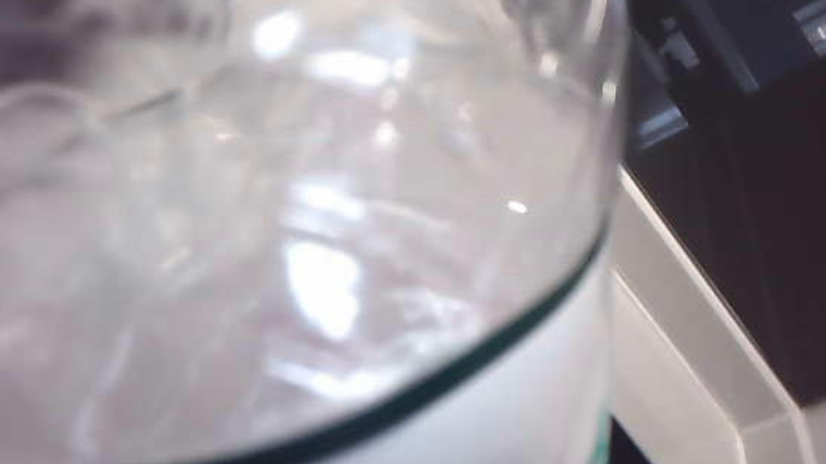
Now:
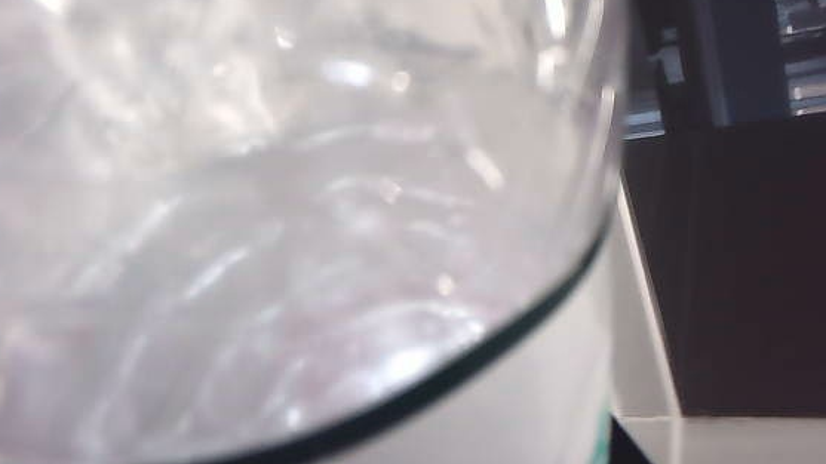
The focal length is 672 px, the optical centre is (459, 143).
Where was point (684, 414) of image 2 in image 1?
[800, 406]
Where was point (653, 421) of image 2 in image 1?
[773, 421]
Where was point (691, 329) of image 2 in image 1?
[773, 317]
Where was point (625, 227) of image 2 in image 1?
[662, 238]
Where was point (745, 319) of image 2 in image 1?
[821, 289]
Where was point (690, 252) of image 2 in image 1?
[738, 241]
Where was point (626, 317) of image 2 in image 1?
[701, 328]
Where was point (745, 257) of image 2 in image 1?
[794, 226]
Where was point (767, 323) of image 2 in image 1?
out of view
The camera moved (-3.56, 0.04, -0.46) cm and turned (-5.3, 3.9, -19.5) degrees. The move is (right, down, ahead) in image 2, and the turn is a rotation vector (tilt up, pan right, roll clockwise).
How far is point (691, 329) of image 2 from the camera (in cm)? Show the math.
In image 1: (773, 317)
Lens distortion: small
With the camera's turn undone = (773, 317) rotated by (5.3, -3.9, 19.5) degrees = (651, 331)
Shift in x = 651 − 691 = -40 px
Pixels from centre = 651 − 459 = 192 px
Depth = (focal length × move right − pixels from centre × move ahead) / shift = (672 × (-3.56) − 192 × (-0.46)) / (-40) = (-2392.32 − (-88.32)) / (-40) = -2304 / (-40) = 57.6 cm
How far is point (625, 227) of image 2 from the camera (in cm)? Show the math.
In image 1: (662, 238)
Lens distortion: small
With the camera's turn undone = (662, 238) rotated by (5.3, -3.9, 19.5) degrees = (580, 228)
Shift in x = 580 − 625 = -45 px
Pixels from centre = 580 − 459 = 121 px
Depth = (focal length × move right − pixels from centre × move ahead) / shift = (672 × (-3.56) − 121 × (-0.46)) / (-45) = (-2392.32 − (-55.66)) / (-45) = -2336.66 / (-45) = 51.9 cm
